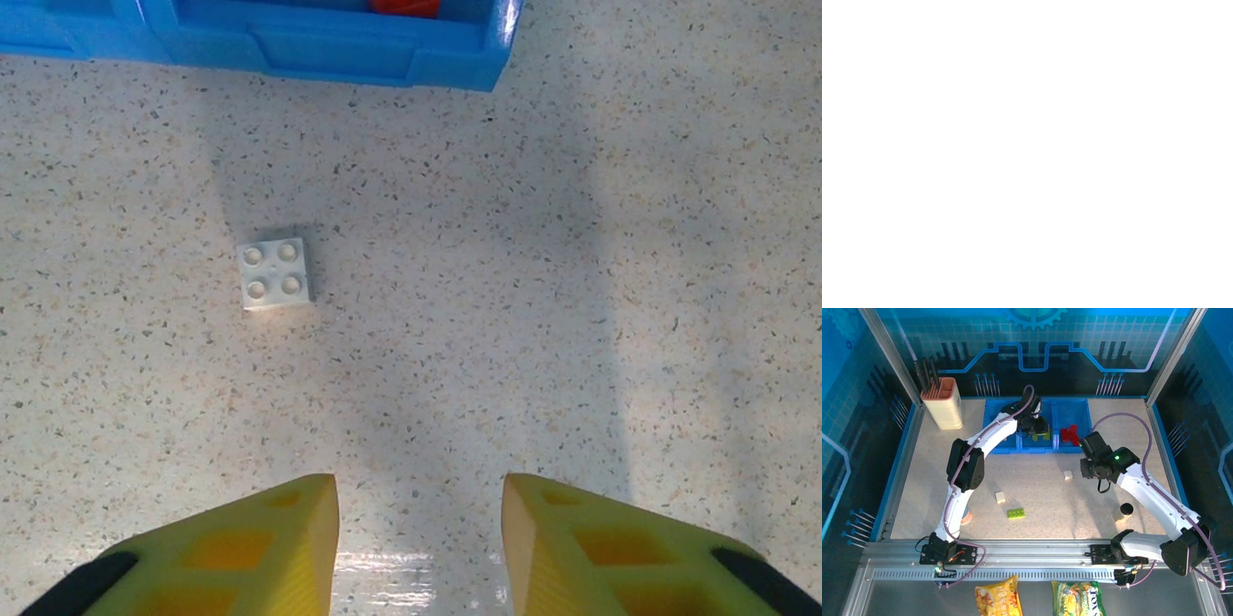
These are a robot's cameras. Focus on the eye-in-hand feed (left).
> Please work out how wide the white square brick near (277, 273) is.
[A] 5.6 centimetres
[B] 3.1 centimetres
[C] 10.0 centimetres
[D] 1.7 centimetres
[B]
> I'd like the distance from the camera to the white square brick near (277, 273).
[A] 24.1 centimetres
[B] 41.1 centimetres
[A]
